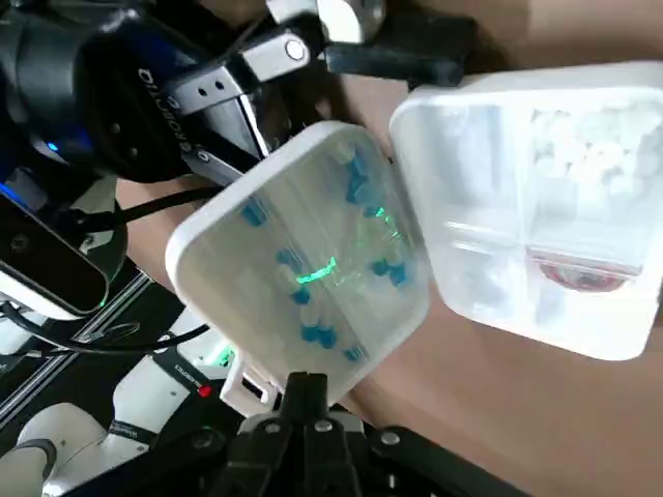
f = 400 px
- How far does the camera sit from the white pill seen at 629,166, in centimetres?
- ~9.4 centimetres
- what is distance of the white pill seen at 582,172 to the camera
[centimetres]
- ~10.3 centimetres
